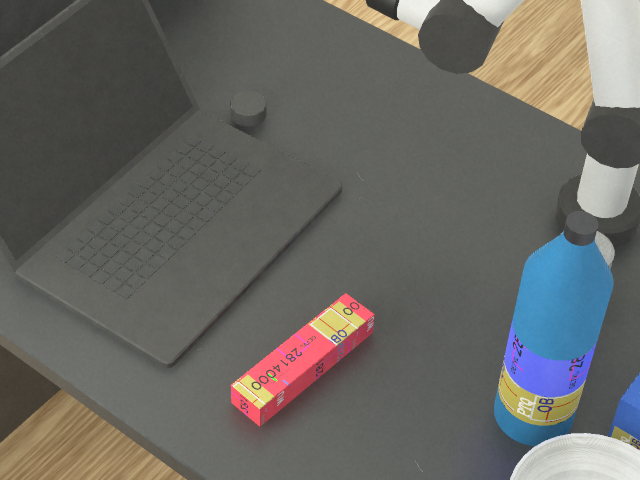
depth from camera for the bottle near [553, 334]
A rough figure will do. Tell me briefly. Somewhere near 4 feet.
What's the camera's distance to point [136, 47]? A rough figure will do. Tell me briefly. It's roughly 6 feet from the lens.
From this vantage point, how far off is the box near [302, 359]? A rough figure will do. Tell me briefly. 5 feet from the camera.
Estimate the camera's range to point [581, 95]. A rough figure will do. Tell me briefly. Depth: 9 feet.
If you measured from the camera, would point [265, 234] or point [341, 32] be closer? Tell me briefly. Point [265, 234] is closest.
Estimate the distance from the camera to point [145, 188]. A rough figure will do. Tell me briefly. Approximately 5 feet.
Is the camera more than 3 feet away from point [425, 474]? Yep.
I'm wondering how far point [581, 95] is from the box near [302, 359]. A rough figure will do. Tell me briefly. It's about 5 feet.
